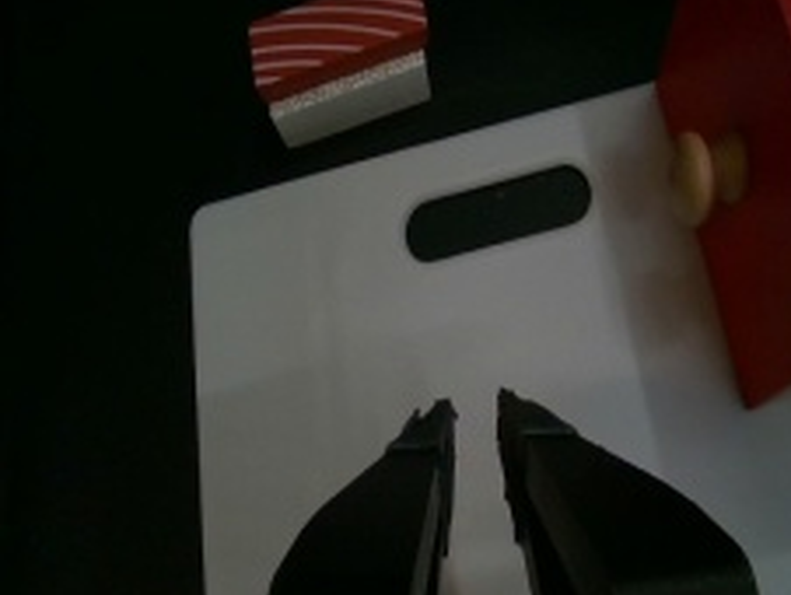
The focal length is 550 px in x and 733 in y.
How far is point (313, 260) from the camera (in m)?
0.244
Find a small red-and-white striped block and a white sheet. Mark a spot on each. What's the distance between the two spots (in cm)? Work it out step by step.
Small red-and-white striped block: at (341, 50), depth ≈ 23.2 cm
White sheet: at (334, 365), depth ≈ 23.1 cm
Gap in the image plane ≈ 10.0 cm
Depth gap = 23.2 − 23.1 = 0.1 cm
Total distance = √(gap in the image plane² + depth gap²) = √(10.0² + 0.1²) = 10.0 cm
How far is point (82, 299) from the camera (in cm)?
24.9
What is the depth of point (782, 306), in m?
0.175
